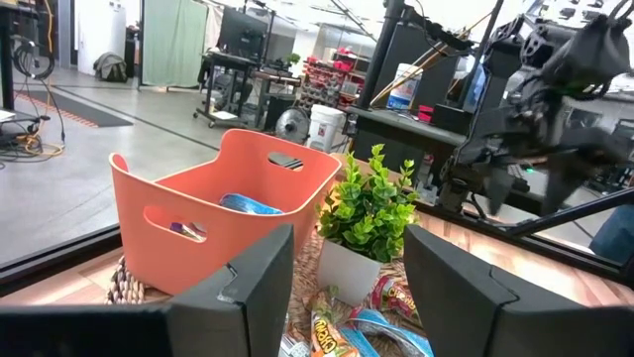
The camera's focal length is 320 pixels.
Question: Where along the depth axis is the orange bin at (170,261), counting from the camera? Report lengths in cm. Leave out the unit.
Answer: 29.9

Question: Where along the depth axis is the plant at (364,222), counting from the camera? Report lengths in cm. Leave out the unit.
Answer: 31.5

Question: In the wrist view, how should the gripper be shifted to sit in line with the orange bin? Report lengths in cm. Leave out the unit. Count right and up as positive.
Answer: -15.0, -11.7

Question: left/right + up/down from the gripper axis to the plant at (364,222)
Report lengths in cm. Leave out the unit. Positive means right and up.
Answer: 3.3, -9.0

